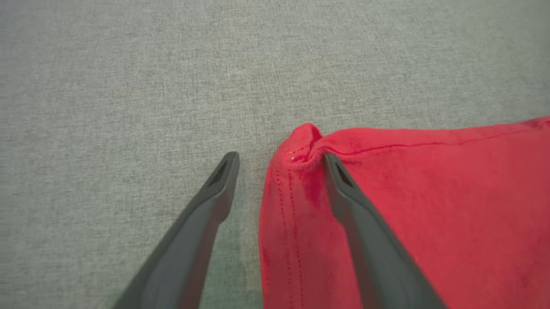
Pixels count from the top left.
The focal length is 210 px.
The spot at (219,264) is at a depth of 9.8 centimeters.
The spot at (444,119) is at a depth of 12.4 centimeters.
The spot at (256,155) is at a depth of 11.3 centimeters.
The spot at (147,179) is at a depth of 10.7 centimeters.
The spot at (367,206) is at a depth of 7.3 centimeters.
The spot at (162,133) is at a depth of 11.5 centimeters.
